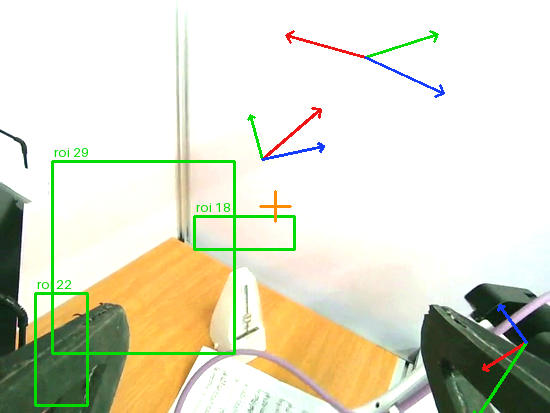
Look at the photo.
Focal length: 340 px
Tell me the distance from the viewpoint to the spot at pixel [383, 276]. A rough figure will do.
76 centimetres.
